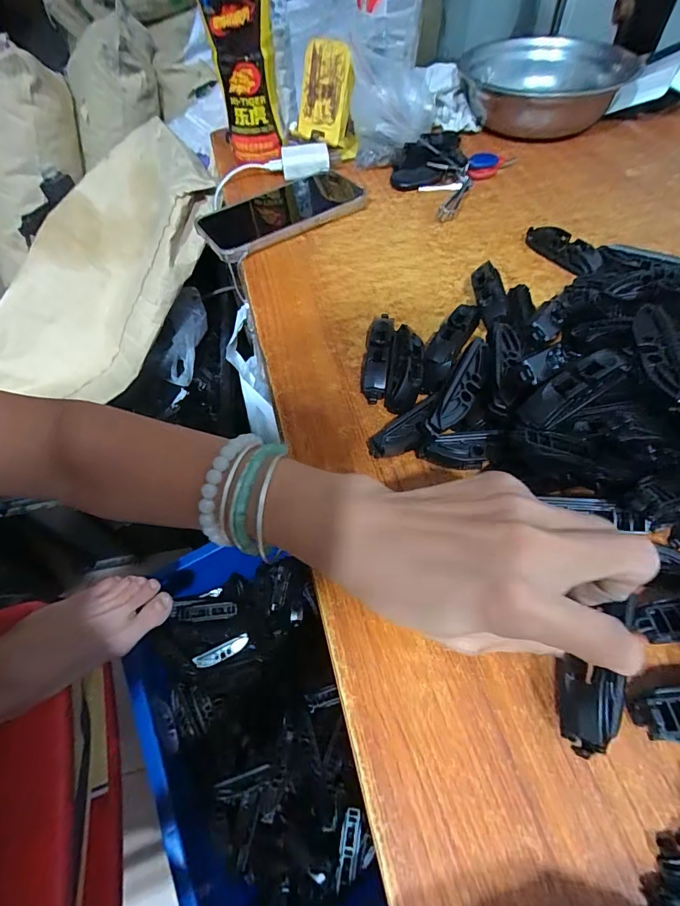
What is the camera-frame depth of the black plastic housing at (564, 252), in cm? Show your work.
Edges: (528, 229), (598, 269)
True size across the line of sight ≈ 7.0 cm
Size in pixels = sqrt((598 - 528)^2 + (269 - 229)^2) = 81 px
Focal length ≈ 420 px
Distance = focal length * true size / size in pixels = 420 * 7.0 / 81 = 36.3 cm
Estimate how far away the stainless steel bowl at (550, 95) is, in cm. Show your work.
Edges: (458, 68), (642, 68)
True size across the line of sight ≈ 22.4 cm
Size in pixels = 642 - 458 = 184 px
Distance = focal length * true size / size in pixels = 420 * 22.4 / 184 = 51.1 cm
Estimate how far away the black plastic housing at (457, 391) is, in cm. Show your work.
Edges: (482, 338), (431, 434)
True size across the line of sight ≈ 6.6 cm
Size in pixels = sqrt((482 - 431)^2 + (434 - 338)^2) = 109 px
Distance = focal length * true size / size in pixels = 420 * 6.6 / 109 = 25.4 cm
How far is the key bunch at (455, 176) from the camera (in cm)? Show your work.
Edges: (389, 182), (505, 163)
True size across the line of sight ≈ 12.7 cm
Size in pixels = sqrt((505 - 389)^2 + (182 - 163)^2) = 118 px
Distance = focal length * true size / size in pixels = 420 * 12.7 / 118 = 45.2 cm
